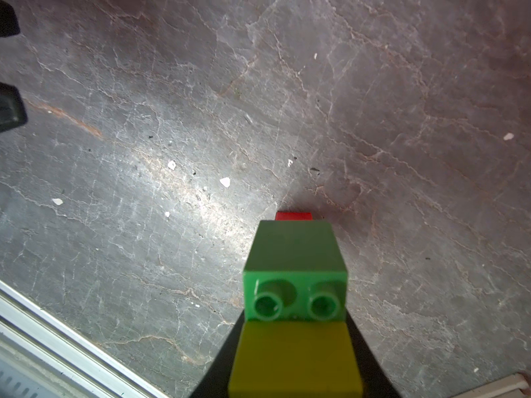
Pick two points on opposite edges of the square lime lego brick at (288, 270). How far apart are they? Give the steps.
Physical size ≈ 3.1 cm
Opposite edges: (243, 270), (346, 270)
Apparent size = 346 - 243 = 103 px
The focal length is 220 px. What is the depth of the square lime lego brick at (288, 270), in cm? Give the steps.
Depth = focal length × physical size / apparent size = 220 × 3.1 / 103 = 6.6 cm
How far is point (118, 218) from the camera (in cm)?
21.0
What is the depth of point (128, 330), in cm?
24.2
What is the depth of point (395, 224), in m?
0.21
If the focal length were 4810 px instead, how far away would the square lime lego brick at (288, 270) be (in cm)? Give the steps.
Depth = focal length × physical size / apparent size = 4810 × 3.1 / 103 = 144.8 cm
